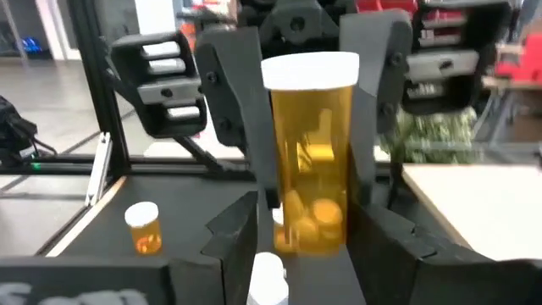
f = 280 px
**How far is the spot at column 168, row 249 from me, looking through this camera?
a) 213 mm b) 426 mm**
b

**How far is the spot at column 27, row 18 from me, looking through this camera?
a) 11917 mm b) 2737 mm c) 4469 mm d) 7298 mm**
c

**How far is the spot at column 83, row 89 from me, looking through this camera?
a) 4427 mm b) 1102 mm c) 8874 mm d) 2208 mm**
a

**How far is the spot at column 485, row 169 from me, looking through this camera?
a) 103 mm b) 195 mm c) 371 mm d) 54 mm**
c

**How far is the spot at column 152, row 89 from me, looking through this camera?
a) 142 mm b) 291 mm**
a

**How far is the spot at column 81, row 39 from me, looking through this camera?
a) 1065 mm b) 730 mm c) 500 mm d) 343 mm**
c

